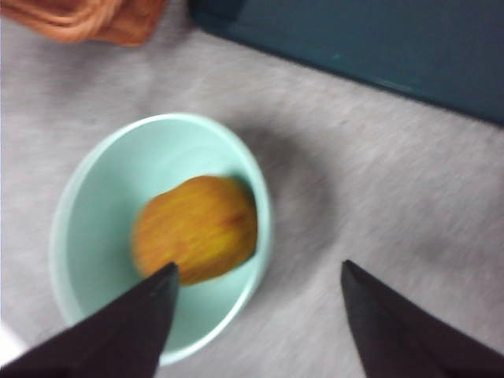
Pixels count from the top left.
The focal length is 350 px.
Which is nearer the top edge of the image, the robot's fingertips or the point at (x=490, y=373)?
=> The robot's fingertips.
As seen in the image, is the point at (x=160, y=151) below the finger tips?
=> No.
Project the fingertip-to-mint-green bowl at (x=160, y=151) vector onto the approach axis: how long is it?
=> Around 10.3 cm.
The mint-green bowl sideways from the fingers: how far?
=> 6.0 cm left.
